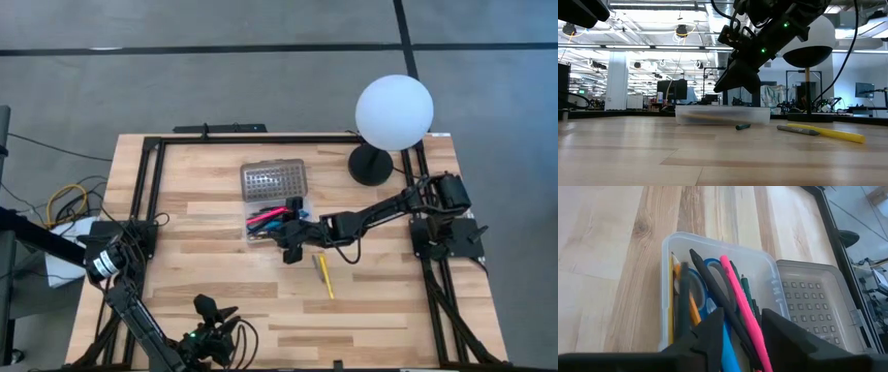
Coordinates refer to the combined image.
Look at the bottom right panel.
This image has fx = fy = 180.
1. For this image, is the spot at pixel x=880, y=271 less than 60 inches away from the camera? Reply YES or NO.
NO.
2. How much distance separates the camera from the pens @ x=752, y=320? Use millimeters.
178 millimeters.
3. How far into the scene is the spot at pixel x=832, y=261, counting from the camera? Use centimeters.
39.7 centimeters.
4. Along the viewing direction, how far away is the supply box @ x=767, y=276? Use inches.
9.1 inches.
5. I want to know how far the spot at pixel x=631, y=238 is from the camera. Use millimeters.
182 millimeters.
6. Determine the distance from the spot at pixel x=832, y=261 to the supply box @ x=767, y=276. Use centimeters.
24.9 centimeters.
